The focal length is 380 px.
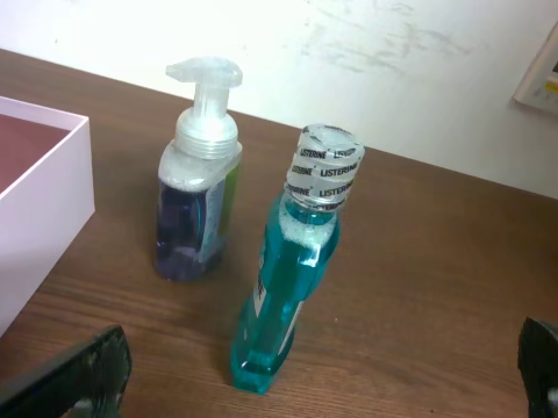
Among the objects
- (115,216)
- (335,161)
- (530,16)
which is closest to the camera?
(335,161)

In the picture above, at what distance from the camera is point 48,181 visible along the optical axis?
10.17 inches

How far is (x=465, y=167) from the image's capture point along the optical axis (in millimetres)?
631

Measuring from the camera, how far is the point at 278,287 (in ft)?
0.642

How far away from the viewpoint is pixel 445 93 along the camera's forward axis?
22.18 inches

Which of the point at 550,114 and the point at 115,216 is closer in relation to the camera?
the point at 115,216

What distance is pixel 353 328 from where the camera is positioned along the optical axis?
31.3 centimetres

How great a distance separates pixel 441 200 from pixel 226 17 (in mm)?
402

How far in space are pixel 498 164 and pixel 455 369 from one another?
0.451 meters

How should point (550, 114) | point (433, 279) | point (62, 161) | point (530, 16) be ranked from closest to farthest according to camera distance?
point (62, 161) < point (433, 279) < point (530, 16) < point (550, 114)

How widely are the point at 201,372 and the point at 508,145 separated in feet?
1.960

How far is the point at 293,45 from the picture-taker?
0.544 metres

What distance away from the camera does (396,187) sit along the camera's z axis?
0.534m

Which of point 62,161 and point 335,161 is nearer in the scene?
point 335,161

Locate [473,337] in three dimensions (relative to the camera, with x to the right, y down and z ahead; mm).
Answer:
(180, 119, 334)

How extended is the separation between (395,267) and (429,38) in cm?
34.6

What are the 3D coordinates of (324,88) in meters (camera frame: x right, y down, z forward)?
(0.072, -0.185, 0.575)

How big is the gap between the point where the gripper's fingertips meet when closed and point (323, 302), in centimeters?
24.2

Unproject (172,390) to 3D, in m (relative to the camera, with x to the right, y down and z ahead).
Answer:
(-0.066, 0.115, 0.243)

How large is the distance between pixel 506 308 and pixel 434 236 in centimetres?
11.5

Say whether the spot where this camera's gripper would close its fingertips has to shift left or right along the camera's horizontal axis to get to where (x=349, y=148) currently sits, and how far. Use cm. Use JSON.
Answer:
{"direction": "right", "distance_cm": 2.5}

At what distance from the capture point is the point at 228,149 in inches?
10.67

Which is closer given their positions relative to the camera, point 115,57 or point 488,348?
point 488,348

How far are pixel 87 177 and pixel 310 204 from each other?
221 mm

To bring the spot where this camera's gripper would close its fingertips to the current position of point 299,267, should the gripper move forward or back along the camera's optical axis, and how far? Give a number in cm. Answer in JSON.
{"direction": "forward", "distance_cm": 9.2}

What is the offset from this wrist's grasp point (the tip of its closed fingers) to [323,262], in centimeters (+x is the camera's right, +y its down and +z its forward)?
(1.5, -0.7, 9.6)

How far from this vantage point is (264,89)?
0.584m
